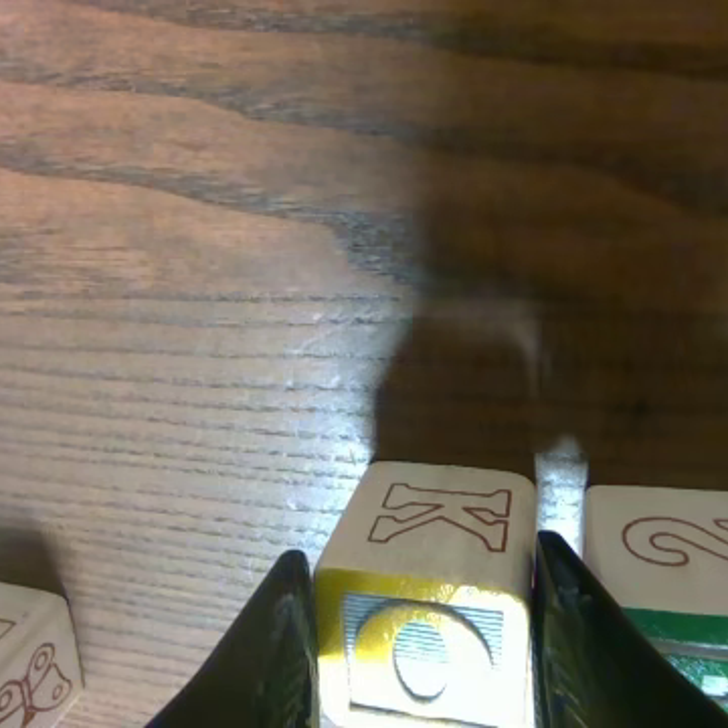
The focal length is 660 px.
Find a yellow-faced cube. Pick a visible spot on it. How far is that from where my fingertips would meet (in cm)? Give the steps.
Where the fingertips would meet: at (404, 601), depth ≈ 9.5 cm
Yellow-faced cube: at (427, 555), depth ≈ 8.9 cm
Forward = object depth - fingertip depth = 8.9 - 9.5 = -0.6 cm
Right of the fingertips ≈ 0.3 cm
Down from the fingertips ≈ -0.8 cm
Straight-line distance = √(forward² + right² + down²) = √((-0.6)² + 0.3² + (-0.8)²) = 1.0 cm
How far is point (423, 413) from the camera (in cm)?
11.3
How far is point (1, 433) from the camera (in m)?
0.14
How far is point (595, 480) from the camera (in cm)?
11.0
